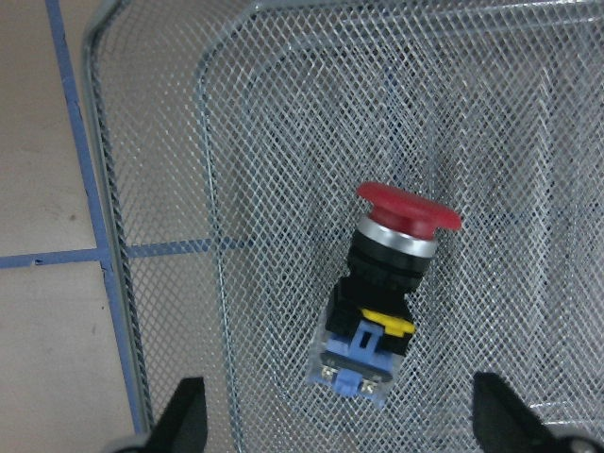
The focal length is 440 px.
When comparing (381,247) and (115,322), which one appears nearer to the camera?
(381,247)

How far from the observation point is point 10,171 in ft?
1.122

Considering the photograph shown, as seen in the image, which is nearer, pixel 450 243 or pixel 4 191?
pixel 450 243

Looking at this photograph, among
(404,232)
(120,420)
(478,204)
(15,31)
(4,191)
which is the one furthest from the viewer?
(120,420)

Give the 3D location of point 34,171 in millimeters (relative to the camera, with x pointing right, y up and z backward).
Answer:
(-210, 43, -341)

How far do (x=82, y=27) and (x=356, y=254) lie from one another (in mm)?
268

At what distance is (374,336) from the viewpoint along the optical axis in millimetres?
187

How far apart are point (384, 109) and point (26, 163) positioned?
27.5 centimetres

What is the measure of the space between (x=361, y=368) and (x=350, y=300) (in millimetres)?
32

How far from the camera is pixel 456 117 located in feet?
0.929

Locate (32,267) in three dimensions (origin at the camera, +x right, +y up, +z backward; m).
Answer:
(-0.223, -0.034, -0.359)

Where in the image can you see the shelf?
[284, 142]

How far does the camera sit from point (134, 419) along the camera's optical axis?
1.261ft

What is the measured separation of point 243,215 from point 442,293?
15.3 cm

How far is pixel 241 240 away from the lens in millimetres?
336

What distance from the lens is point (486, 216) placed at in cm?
29.4

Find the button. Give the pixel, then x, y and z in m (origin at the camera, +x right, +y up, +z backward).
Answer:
(382, 284), at (0.035, -0.026, -0.195)

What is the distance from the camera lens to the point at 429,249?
19.2 cm

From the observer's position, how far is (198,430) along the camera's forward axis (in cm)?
13.6
